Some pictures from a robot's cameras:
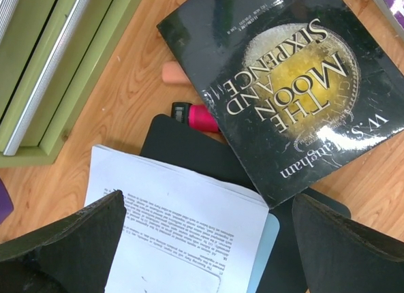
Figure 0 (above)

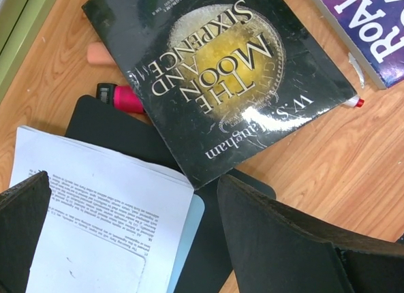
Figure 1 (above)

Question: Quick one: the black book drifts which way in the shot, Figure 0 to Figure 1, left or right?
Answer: left

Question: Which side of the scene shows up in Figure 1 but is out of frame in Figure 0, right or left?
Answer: right

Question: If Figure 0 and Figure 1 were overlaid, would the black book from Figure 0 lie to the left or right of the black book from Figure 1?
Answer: right

